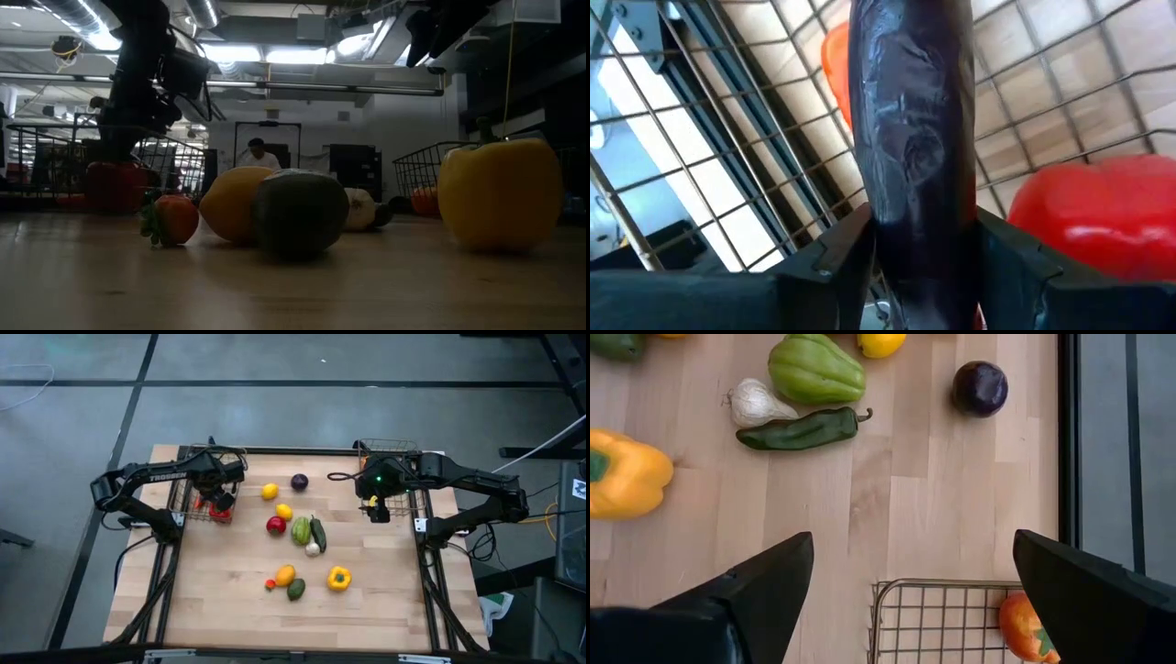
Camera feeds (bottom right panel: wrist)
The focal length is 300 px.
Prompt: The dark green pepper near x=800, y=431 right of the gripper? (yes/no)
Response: No.

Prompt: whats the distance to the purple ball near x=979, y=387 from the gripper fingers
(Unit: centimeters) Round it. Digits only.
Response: 30

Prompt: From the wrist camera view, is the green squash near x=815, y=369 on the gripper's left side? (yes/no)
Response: Yes.

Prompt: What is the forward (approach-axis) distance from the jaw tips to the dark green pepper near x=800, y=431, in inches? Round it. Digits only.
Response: 9

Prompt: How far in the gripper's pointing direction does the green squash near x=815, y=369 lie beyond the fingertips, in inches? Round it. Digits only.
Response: 9

